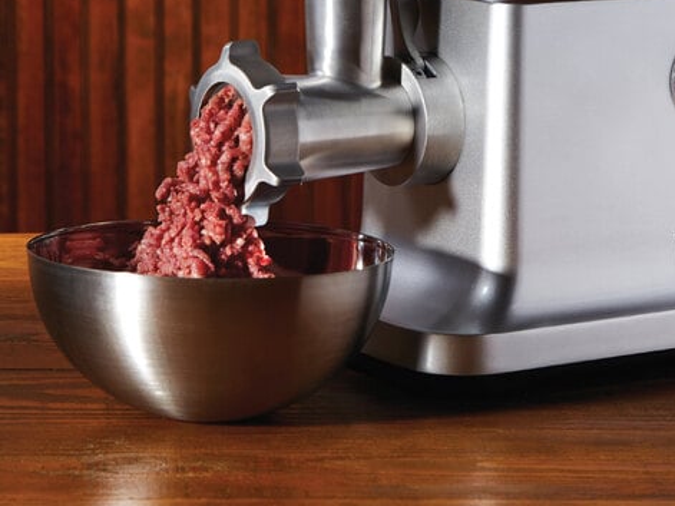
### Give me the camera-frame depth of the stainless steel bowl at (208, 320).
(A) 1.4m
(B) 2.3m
A

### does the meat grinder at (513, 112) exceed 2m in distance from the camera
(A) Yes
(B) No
B

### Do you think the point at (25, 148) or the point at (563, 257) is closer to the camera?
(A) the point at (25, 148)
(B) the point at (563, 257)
B

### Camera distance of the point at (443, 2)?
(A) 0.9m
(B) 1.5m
B

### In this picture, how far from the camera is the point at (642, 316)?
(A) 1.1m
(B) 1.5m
B

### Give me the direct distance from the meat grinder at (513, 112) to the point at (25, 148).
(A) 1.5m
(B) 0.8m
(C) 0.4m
A

